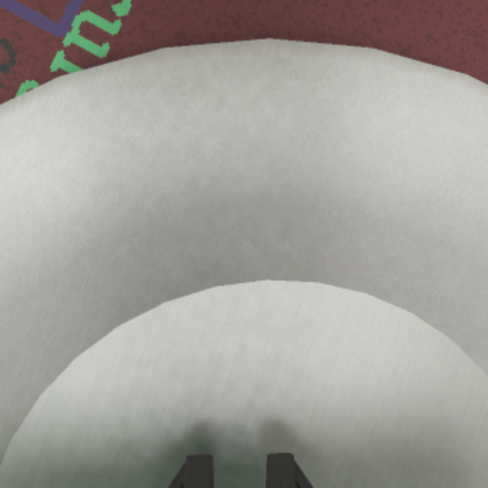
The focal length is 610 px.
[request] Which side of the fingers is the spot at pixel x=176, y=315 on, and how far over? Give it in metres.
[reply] Just about 0.014 m left.
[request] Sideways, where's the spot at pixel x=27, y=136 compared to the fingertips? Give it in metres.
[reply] Should be 0.040 m left.
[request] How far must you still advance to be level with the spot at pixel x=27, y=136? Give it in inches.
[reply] About 1.1 in, forward only.
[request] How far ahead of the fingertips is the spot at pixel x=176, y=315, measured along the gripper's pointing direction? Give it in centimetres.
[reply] About 2.5 cm, forward only.
